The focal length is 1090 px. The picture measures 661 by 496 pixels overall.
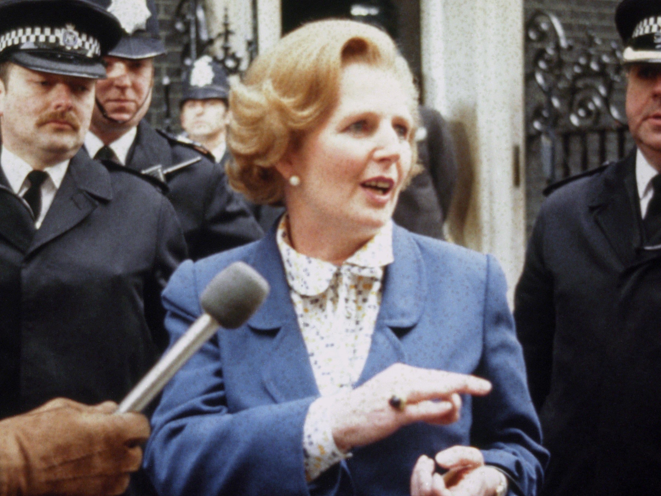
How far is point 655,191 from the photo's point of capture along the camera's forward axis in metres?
3.00

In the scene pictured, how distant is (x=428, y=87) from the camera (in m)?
8.35

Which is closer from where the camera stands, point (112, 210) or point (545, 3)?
point (112, 210)

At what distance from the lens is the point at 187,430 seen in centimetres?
205

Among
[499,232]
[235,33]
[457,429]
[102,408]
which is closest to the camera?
[102,408]

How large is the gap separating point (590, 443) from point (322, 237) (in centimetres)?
108

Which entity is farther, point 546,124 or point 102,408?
point 546,124

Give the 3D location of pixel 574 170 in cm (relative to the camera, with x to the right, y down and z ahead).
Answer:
(187, -59, 844)

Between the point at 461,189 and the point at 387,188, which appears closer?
the point at 387,188

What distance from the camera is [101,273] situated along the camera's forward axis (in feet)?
9.34

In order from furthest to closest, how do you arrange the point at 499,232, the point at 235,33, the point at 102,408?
1. the point at 499,232
2. the point at 235,33
3. the point at 102,408

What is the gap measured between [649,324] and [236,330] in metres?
1.17

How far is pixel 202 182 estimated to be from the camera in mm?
3676

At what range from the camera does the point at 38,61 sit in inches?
117

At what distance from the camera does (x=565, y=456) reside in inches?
115

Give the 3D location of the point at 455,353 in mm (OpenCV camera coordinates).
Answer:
(242, 204, 2117)

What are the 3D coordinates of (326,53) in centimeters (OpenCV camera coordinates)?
(-1, -38, 215)

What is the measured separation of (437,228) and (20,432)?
5171 millimetres

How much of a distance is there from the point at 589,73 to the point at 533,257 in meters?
4.95

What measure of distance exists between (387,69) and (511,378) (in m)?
0.67

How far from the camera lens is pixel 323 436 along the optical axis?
1891mm

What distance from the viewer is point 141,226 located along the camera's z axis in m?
2.99

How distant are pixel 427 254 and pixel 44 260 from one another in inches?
43.2
